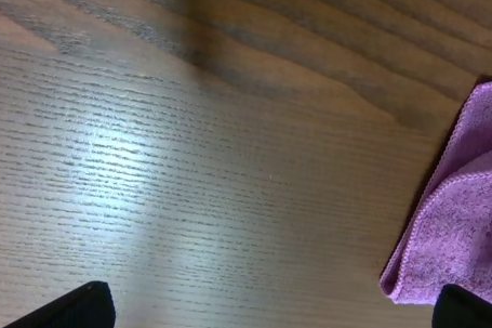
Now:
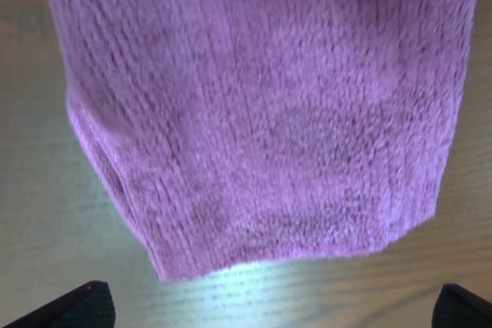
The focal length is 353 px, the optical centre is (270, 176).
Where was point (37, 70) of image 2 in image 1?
[386, 149]
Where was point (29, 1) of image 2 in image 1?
[416, 109]
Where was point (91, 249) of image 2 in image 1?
[320, 272]
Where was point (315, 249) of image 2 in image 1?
hidden
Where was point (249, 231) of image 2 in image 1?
hidden
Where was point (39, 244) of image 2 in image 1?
[291, 258]
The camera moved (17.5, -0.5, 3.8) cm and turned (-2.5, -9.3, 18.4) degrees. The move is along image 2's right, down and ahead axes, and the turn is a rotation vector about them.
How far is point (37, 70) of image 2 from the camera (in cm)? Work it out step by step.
Same point in image 1: (386, 149)
Lens distortion: small
With the camera's turn undone = (386, 149) rotated by (2.5, 9.3, -18.4) degrees = (435, 84)
Shift in x = 435 − 37 = 398 px
Pixels from centre = 435 − 270 = 165 px
Depth = (focal length × move right − pixels from centre × move ahead) / shift = (353 × 17.5 − 165 × 3.8) / 398 = (6177.5 − 627) / 398 = 5550.5 / 398 = 13.9 cm
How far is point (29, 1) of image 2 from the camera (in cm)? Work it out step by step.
Same point in image 1: (416, 109)
Lens distortion: small
With the camera's turn undone = (416, 109) rotated by (2.5, 9.3, -18.4) degrees = (455, 30)
Shift in x = 455 − 29 = 426 px
Pixels from centre = 455 − 270 = 185 px
Depth = (focal length × move right − pixels from centre × move ahead) / shift = (353 × 17.5 − 185 × 3.8) / 426 = (6177.5 − 703) / 426 = 5474.5 / 426 = 12.9 cm
